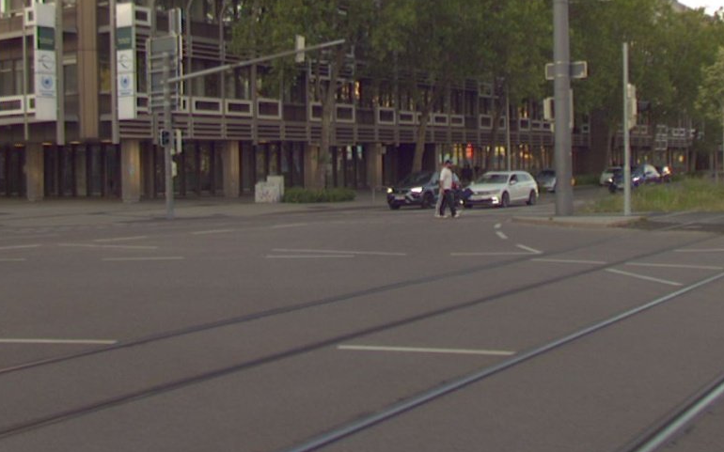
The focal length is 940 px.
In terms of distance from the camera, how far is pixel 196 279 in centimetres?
1327

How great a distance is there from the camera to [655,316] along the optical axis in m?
9.63

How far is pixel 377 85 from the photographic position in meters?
51.0

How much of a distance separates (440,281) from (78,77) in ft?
132

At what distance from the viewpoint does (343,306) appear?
10.5 m

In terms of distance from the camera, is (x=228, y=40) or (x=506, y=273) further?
(x=228, y=40)

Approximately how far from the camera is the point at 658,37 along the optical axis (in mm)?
78315

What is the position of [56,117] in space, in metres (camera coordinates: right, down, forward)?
(-13.86, -4.77, 41.60)

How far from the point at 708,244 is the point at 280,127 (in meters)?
36.7

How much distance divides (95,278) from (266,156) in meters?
45.0

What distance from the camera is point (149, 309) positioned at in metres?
10.4

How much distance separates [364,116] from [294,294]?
2012 inches

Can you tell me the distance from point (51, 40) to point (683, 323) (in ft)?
122

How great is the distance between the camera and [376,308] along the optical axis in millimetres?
10103

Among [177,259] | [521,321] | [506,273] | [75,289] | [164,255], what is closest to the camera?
[521,321]

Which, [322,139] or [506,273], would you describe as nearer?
[506,273]

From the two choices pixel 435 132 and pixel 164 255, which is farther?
pixel 435 132

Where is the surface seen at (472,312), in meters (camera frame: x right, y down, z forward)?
(1.14, 0.87, 9.97)

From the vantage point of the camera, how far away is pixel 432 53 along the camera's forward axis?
158 ft

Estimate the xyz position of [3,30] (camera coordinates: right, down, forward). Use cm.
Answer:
(-1783, -943, 4512)

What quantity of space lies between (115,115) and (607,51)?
3387cm

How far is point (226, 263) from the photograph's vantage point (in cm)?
1566

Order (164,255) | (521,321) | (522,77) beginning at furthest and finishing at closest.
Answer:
(522,77)
(164,255)
(521,321)
